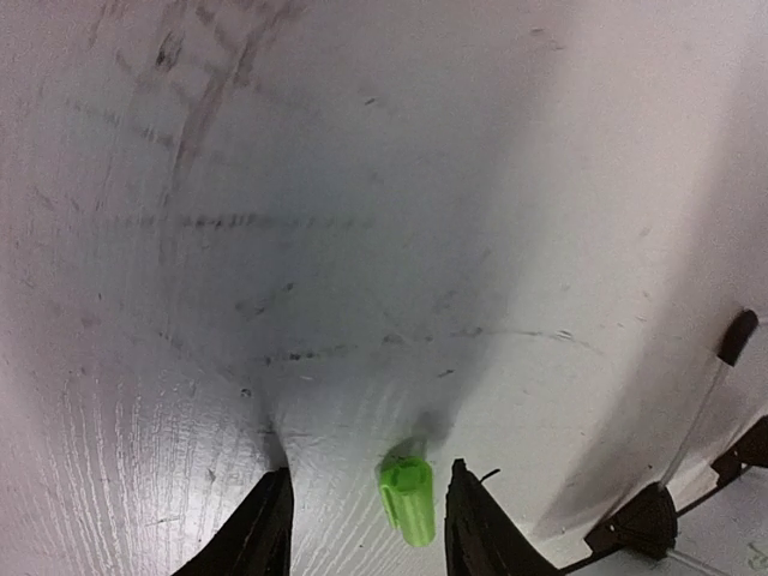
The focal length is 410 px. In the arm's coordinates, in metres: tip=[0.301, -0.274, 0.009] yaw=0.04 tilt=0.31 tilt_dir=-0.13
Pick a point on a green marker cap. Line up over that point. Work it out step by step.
Green marker cap: pixel (403, 480)
Where the gripper would land: (366, 464)
Gap right in the image ≈ 0.009 m
Gap up in the image ≈ -0.002 m
Image right, in the arm's axes = (cos(yaw), sin(yaw)) = (cos(0.04), sin(0.04)) = (0.999, 0.040)
Image up, in the arm's axes = (-sin(yaw), cos(yaw)) = (-0.040, 0.999)
Move = gap right × image right + gap up × image up = 0.009 × (0.999, 0.040) + (-0.002) × (-0.040, 0.999) = (0.009, -0.002) m
Target = tip + move = (0.301, -0.274) + (0.009, -0.002) = (0.310, -0.276) m
Length of the move = √(0.009² + (-0.002)²) = 0.009 m
Lined up already (within 0.02 m)? 0.009 < 0.02, so yes
